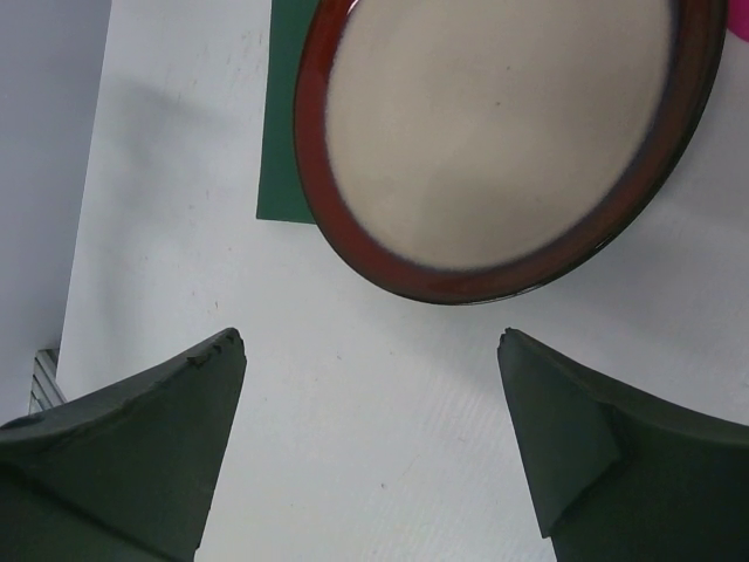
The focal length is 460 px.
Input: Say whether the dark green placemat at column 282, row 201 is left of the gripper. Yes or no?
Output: yes
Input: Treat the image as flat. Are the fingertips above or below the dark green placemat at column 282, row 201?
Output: below
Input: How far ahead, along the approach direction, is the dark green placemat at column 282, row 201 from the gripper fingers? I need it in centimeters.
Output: around 15.1 cm
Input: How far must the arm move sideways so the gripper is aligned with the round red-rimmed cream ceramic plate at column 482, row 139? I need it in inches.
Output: 2.0 in right
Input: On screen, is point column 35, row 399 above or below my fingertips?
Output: below
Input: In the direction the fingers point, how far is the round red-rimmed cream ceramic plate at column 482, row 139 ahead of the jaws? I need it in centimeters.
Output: around 10.3 cm
